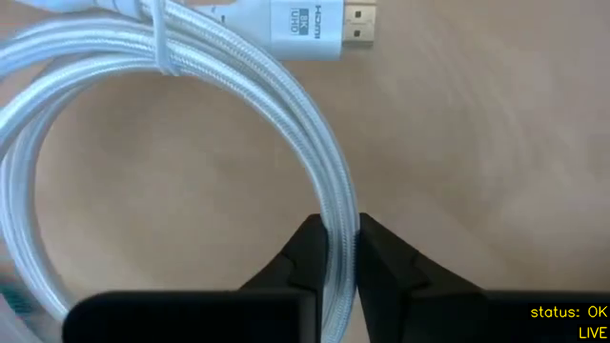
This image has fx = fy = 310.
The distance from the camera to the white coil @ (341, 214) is nine centimetres.
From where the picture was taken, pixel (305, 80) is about twelve centimetres away.
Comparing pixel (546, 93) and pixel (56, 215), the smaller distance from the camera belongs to pixel (546, 93).
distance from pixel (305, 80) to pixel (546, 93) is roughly nine centimetres
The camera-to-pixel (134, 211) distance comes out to fourteen centimetres.
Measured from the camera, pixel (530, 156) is twelve centimetres away.
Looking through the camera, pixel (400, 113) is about twelve centimetres away.
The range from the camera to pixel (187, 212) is fourteen centimetres.
